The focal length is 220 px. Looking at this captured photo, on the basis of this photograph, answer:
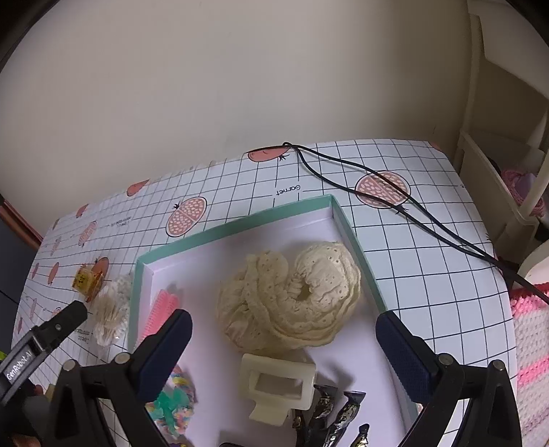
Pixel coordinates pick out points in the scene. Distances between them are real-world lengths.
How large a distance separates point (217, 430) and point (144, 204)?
36.0cm

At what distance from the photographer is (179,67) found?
0.907ft

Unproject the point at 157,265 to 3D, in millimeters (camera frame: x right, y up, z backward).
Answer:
(-138, -47, -232)

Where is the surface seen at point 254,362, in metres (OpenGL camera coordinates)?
(-0.014, -0.091, -0.125)

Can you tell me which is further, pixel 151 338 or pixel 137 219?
pixel 137 219

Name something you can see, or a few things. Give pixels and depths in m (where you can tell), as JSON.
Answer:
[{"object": "yellow snack packet", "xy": [85, 281]}, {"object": "black cable", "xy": [386, 198]}, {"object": "cream lace scrunchie", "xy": [292, 299]}, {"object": "mint-green box", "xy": [344, 225], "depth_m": 0.190}]

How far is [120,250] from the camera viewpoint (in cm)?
29.3

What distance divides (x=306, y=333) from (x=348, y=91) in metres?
0.335

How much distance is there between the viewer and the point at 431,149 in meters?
0.260

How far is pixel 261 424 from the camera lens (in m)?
0.117

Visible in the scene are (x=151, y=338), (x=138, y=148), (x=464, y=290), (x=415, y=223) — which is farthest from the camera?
(x=138, y=148)

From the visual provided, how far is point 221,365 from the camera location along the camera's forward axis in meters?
0.155

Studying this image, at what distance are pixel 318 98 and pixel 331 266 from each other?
28.4 cm

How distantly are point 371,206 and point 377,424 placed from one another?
208mm

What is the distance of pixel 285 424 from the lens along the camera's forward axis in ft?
0.372

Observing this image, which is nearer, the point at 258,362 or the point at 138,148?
the point at 258,362

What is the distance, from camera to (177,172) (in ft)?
1.221

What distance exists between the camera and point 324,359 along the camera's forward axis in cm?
14.1
